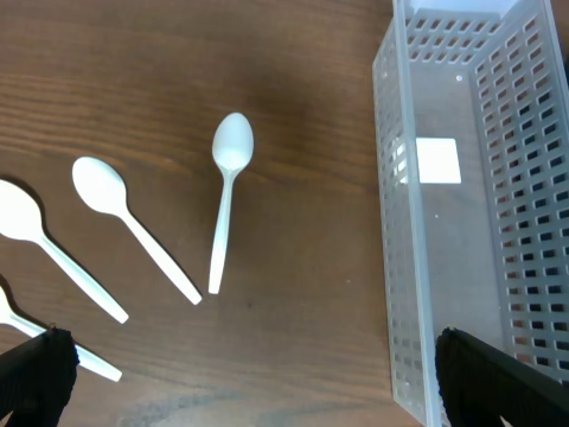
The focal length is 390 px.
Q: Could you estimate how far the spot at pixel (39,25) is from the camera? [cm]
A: 35.8cm
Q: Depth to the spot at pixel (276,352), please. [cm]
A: 32.0cm
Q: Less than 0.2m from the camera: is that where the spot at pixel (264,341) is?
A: No
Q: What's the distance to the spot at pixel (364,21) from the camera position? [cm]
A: 40.9cm
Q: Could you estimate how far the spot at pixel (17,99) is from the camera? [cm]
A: 33.8cm
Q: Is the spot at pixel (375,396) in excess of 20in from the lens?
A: No
